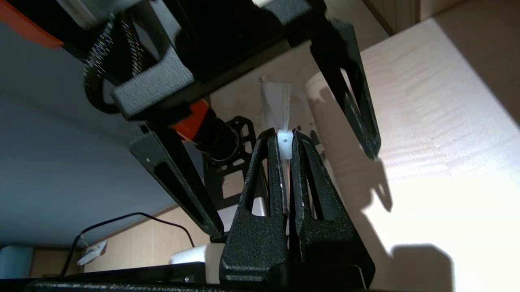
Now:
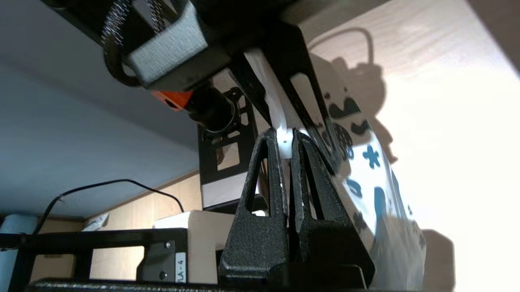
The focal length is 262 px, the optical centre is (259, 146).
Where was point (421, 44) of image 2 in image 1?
[415, 80]
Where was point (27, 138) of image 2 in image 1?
[29, 169]
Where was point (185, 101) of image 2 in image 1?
[193, 134]
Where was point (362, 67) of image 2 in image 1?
hidden
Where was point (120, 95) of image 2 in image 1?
[123, 124]
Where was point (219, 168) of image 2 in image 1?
[225, 196]
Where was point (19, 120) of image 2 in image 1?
[23, 151]
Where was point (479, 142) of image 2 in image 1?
[475, 172]
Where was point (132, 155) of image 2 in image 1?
[133, 182]
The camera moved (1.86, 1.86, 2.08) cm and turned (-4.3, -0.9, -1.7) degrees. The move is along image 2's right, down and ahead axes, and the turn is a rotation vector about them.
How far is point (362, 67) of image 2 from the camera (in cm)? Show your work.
Match in image 1: hidden, so can't triangulate
Depth by eye: about 35.4 cm
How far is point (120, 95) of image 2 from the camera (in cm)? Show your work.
Match in image 1: (123, 124)
Lens distortion: small
With the camera's turn undone = (123, 124) rotated by (4.3, 0.9, 1.7) degrees = (128, 100)
Shift in x = 128 - 120 = 8 px, too small to triangulate
Depth by eye: about 97.2 cm
